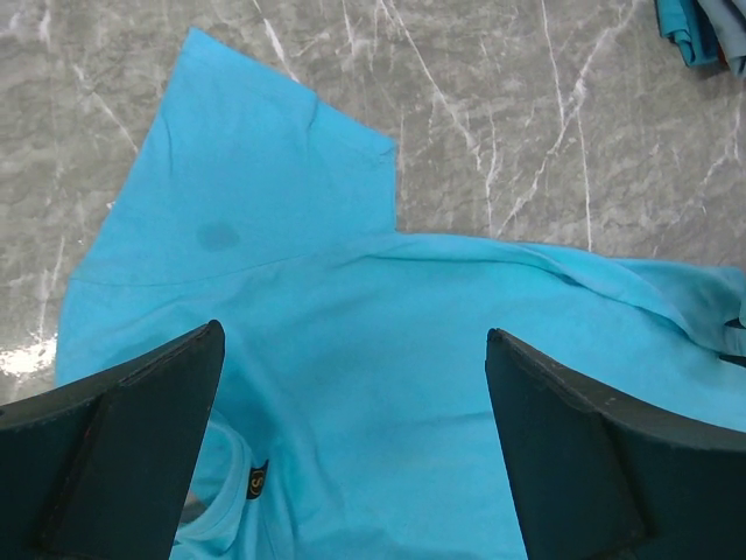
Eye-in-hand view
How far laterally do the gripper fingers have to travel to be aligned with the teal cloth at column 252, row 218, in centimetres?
left by 7.7 cm
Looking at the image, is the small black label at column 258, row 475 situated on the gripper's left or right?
left
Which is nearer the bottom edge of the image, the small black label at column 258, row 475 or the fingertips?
the small black label at column 258, row 475
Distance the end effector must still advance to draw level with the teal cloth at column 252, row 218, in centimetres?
14.9 cm
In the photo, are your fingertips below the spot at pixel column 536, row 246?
yes
